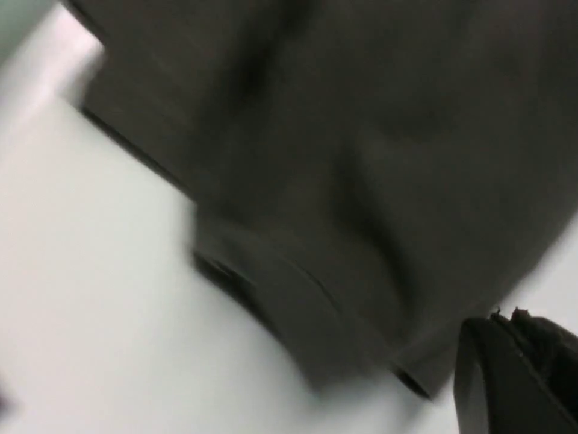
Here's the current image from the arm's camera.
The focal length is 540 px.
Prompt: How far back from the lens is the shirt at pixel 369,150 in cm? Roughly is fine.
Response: 25 centimetres

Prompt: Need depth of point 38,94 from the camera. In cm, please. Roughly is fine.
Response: 25 centimetres

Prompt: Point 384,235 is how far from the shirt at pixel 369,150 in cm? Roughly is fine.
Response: 4 centimetres

